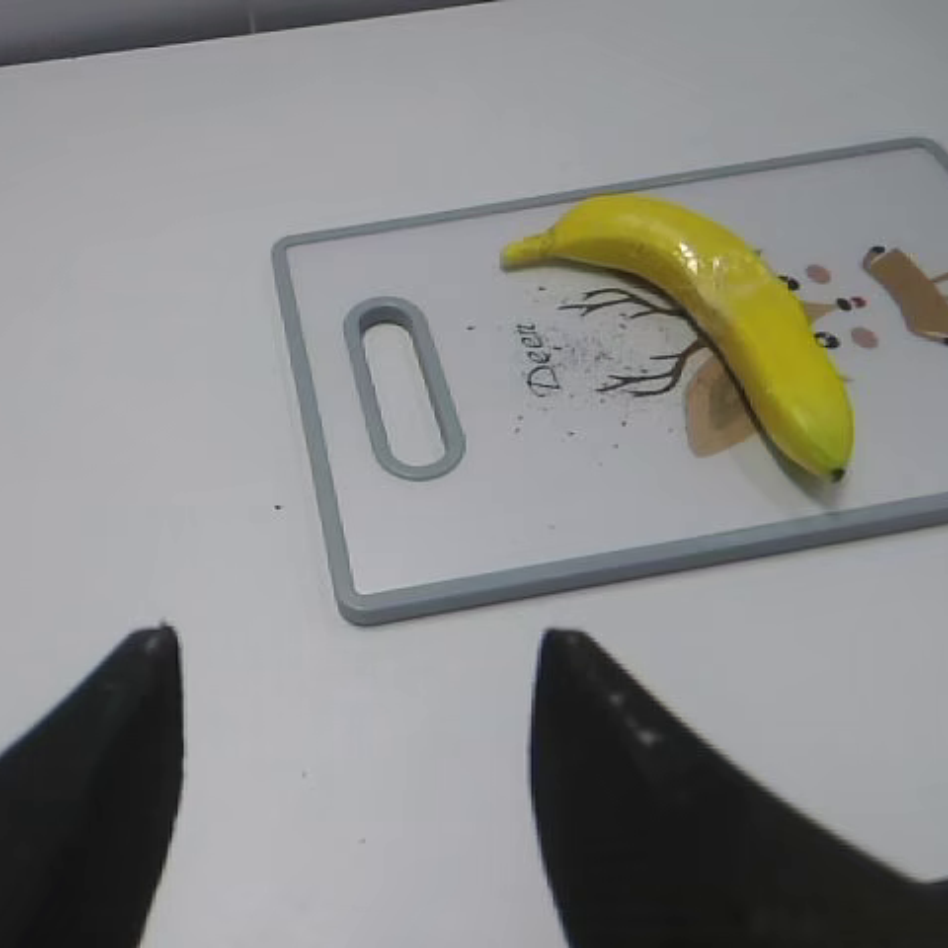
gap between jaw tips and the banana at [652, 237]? 38.1 cm.
